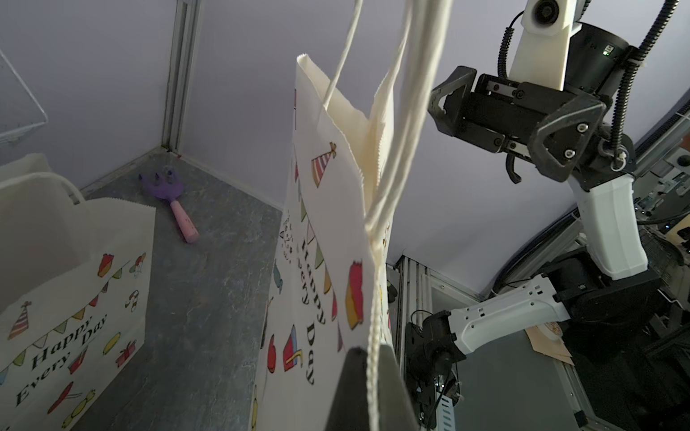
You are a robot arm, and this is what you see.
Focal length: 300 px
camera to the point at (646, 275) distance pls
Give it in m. Around 0.406 metres.
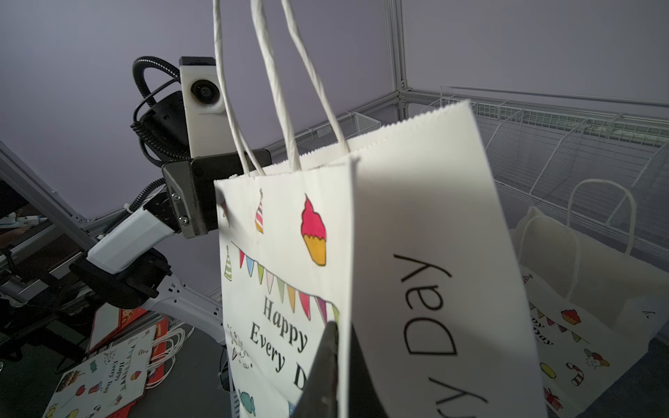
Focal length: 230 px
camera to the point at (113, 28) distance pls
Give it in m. Around 0.490 metres.
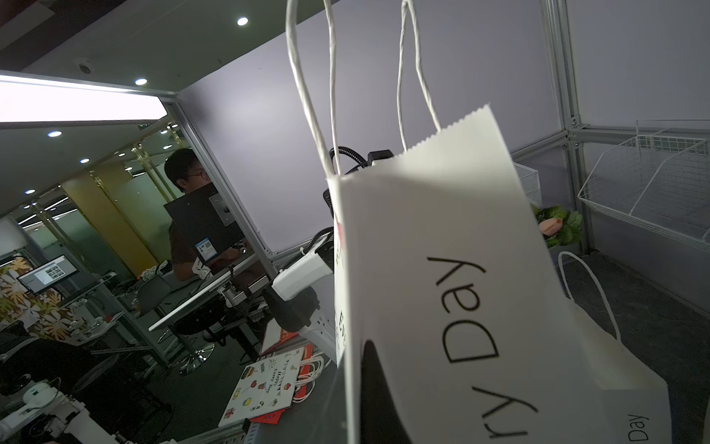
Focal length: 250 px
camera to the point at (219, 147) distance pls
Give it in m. Around 0.754 metres.
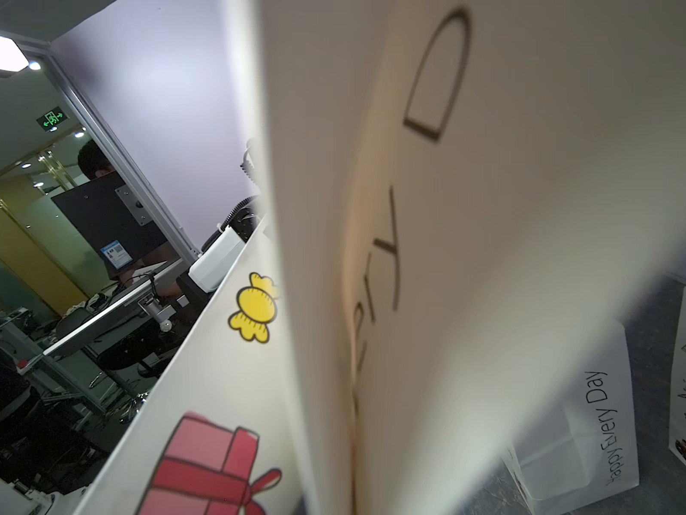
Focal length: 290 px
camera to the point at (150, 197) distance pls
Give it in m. Around 0.751 metres.
